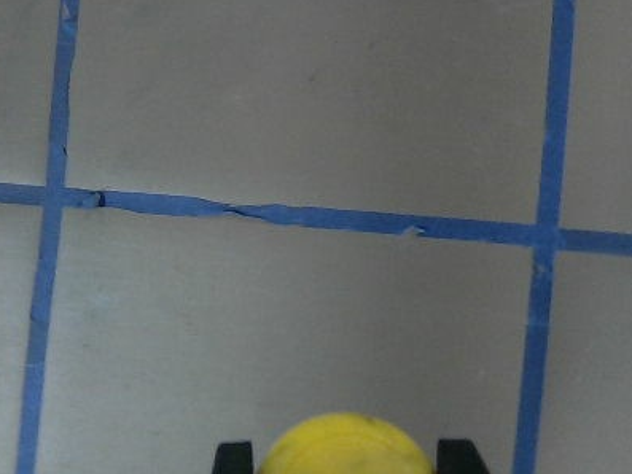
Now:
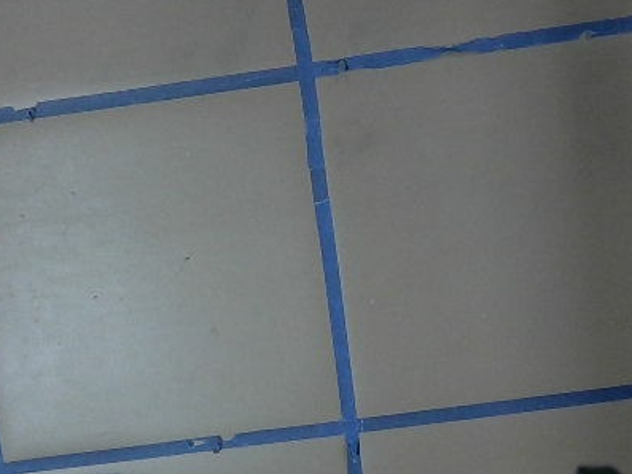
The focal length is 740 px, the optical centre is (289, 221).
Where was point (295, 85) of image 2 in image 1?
[37, 209]
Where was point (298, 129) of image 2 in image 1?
[29, 265]
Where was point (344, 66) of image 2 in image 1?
[100, 200]
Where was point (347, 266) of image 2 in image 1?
[51, 456]
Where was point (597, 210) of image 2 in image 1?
hidden
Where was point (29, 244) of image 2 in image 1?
out of view
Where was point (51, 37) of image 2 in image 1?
out of view
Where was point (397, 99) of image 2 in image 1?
[157, 256]
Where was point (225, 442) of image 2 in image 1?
out of view
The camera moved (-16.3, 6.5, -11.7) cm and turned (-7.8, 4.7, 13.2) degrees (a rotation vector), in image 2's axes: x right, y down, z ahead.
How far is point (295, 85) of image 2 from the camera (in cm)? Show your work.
Same point in image 1: (37, 209)
Lens distortion: small
Corrected for the turn = (37, 209) rotated by (7.8, -4.7, -13.2) degrees = (-42, 174)
Shift in x = -42 − 295 = -337 px
Pixels from centre = -42 − 289 = -331 px
Depth = (focal length × move right − pixels from centre × move ahead) / shift = (740 × (-16.3) − (-331) × (-11.7)) / (-337) = (-12062 − 3872.7) / (-337) = -15934.7 / (-337) = 47.3 cm
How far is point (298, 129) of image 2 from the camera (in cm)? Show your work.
Same point in image 1: (29, 265)
Lens distortion: small
Corrected for the turn = (29, 265) rotated by (7.8, -4.7, -13.2) degrees = (-34, 232)
Shift in x = -34 − 298 = -332 px
Pixels from centre = -34 − 289 = -323 px
Depth = (focal length × move right − pixels from centre × move ahead) / shift = (740 × (-16.3) − (-323) × (-11.7)) / (-332) = (-12062 − 3779.1) / (-332) = -15841.1 / (-332) = 47.7 cm
